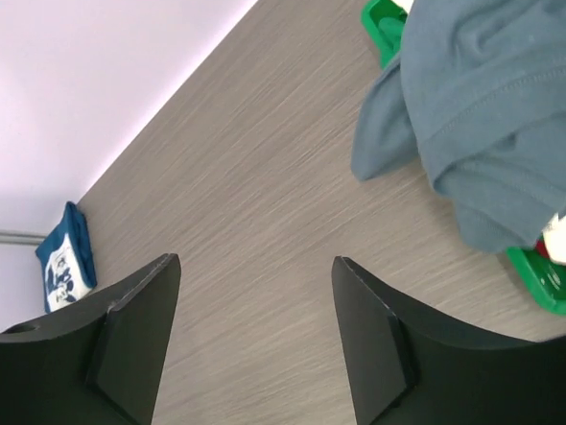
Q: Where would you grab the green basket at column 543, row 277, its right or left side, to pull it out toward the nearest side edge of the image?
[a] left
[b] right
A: b
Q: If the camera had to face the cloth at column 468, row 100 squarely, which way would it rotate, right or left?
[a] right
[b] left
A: a
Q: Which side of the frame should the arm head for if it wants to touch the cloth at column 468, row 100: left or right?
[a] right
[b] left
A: a
